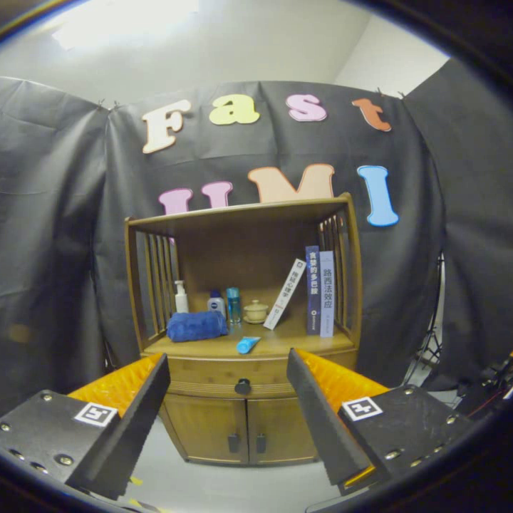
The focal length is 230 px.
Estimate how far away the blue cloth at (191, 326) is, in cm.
66.3
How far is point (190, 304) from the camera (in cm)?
89.4
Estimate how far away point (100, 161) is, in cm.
85.8
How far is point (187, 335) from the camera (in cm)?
62.4
